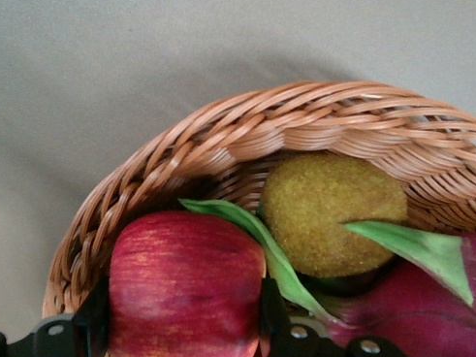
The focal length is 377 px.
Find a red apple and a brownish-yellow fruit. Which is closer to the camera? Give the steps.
Red apple: at (185, 300), depth ≈ 12.9 cm
Brownish-yellow fruit: at (330, 213), depth ≈ 15.5 cm
Comparison: 12.9 < 15.5
Closer to the camera: red apple
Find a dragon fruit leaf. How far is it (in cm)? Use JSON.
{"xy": [275, 257], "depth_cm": 15.9}
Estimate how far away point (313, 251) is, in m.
0.159
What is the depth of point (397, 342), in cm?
14.5
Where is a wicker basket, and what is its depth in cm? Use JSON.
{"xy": [189, 139], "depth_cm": 14.5}
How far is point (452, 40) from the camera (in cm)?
19.8
